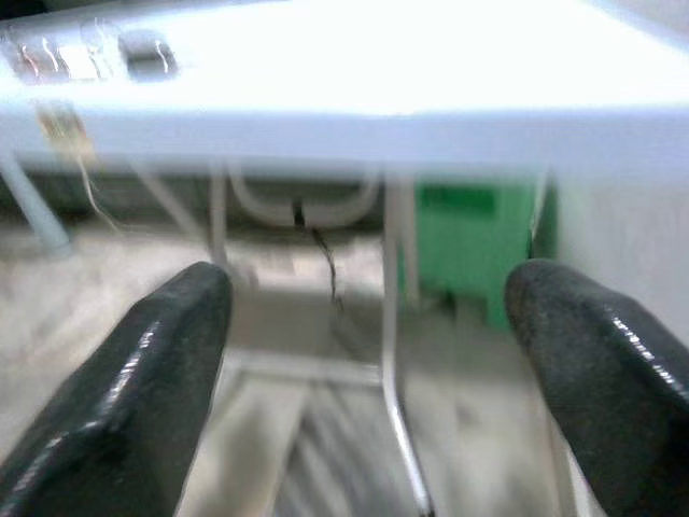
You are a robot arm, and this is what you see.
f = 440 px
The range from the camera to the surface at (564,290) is 3.2 inches.
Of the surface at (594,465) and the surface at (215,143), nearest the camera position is the surface at (594,465).
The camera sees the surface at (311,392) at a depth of 39.0 inches.
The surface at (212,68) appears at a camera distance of 13.7 inches.
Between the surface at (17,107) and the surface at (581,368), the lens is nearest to the surface at (581,368).
